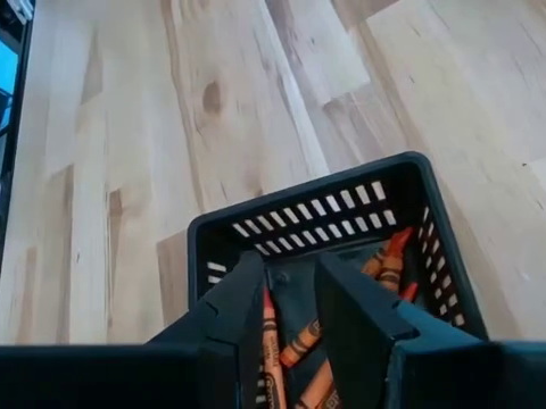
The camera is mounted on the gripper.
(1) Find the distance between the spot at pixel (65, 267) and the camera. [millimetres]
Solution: I'd estimate 294 mm.
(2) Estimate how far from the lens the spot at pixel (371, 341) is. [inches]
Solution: Approximately 2.6 in.
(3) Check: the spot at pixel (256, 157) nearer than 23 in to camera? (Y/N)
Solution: Y
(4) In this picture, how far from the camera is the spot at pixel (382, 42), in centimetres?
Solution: It's 23.8 cm away.
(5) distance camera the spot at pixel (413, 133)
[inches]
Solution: Roughly 8.2 in from the viewpoint.
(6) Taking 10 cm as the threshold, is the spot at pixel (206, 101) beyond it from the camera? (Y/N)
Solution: Y
